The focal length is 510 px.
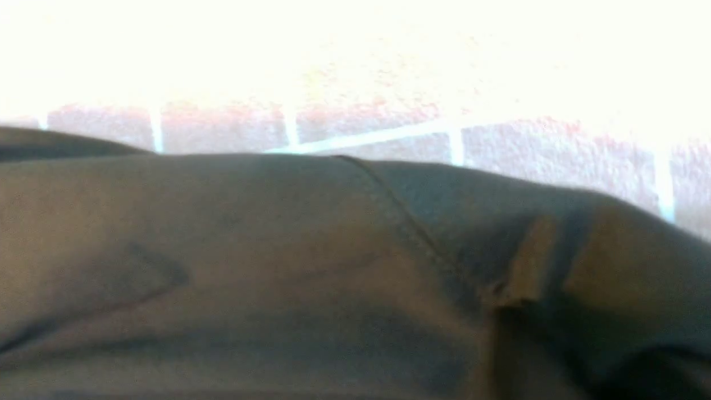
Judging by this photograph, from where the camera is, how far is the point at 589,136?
12.2 centimetres

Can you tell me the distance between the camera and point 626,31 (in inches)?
4.68

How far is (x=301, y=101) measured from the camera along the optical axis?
147 mm

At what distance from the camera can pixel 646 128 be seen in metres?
0.12

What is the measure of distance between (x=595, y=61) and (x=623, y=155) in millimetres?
23

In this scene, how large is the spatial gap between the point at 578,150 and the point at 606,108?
0.01 meters

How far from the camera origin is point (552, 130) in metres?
0.12

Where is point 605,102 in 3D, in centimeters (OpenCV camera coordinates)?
(5.8, -2.3, 12.1)

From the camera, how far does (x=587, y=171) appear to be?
0.402 feet

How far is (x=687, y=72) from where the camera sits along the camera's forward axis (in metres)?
0.12

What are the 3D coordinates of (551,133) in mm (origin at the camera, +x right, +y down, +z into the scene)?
(47, -16, 125)

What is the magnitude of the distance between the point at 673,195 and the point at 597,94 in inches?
1.14

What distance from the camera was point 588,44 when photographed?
12.2cm

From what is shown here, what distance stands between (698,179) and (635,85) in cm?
2.5

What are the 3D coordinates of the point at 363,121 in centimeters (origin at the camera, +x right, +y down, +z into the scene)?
(0.2, -2.1, 14.0)

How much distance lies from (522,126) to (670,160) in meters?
0.03

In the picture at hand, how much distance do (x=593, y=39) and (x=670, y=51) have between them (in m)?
0.02

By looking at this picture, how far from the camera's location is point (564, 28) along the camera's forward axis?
123 millimetres
